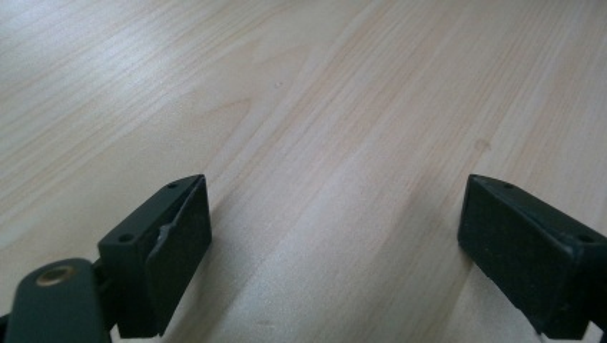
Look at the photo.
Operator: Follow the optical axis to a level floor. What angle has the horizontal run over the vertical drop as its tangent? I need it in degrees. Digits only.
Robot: 27
